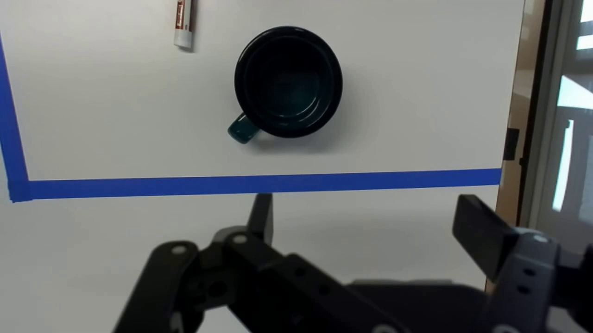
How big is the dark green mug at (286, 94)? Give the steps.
Physical size ~ 10.3 cm
Opposite edges: (281, 137), (294, 26)
Size in the image = sqrt((294 - 281)**2 + (137 - 26)**2) = 112 px
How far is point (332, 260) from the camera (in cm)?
47.6
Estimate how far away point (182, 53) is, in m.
0.39
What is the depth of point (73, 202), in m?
0.42
